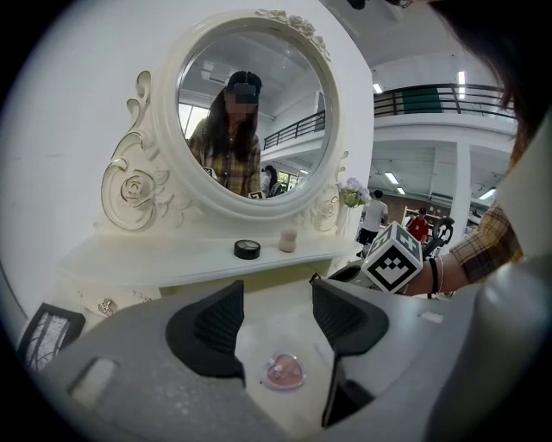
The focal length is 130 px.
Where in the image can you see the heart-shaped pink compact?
[284,372]

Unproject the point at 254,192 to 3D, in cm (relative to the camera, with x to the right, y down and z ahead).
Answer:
(-5.7, -6.6, 32.0)

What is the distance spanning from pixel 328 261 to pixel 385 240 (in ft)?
0.71

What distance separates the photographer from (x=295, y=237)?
0.28 metres

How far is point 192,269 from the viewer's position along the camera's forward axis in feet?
0.52

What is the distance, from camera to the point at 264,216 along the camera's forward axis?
310mm

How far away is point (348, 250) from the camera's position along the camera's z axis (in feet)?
1.16

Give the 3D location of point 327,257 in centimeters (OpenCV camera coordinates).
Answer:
(12.2, 9.7, 30.2)

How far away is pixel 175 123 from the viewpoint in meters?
0.17

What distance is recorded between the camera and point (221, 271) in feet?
0.57

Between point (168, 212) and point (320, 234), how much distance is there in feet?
1.46

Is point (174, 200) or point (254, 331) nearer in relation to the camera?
point (254, 331)

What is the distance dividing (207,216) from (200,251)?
0.256 ft

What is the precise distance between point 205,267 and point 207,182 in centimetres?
15.3

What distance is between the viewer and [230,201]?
0.26 m

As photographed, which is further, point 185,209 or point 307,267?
point 307,267

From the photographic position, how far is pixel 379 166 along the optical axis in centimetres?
326.7

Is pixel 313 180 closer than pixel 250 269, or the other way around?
pixel 250 269
